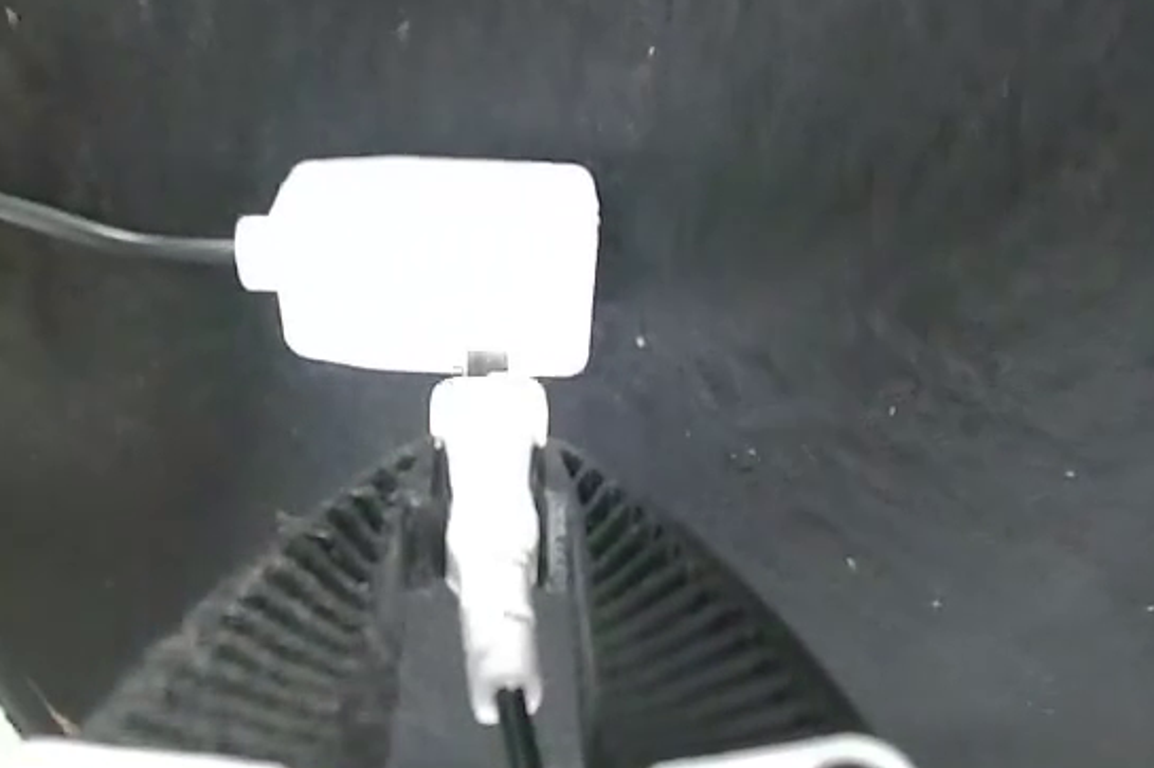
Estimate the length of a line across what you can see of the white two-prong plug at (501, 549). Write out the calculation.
Physical size ≈ 1.2 cm
Edges: (445, 549), (541, 549)
Size in pixels = 541 - 445 = 96 px
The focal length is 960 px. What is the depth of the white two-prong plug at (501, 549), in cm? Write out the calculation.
Depth = focal length · physical size / size in pixels = 960 · 1.2 / 96 = 12.0 cm
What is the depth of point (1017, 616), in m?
0.21
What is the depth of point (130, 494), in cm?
19.5
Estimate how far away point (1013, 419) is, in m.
0.18
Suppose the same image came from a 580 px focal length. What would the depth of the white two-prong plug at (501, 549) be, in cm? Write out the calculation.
Depth = focal length · physical size / size in pixels = 580 · 1.2 / 96 = 7.2 cm
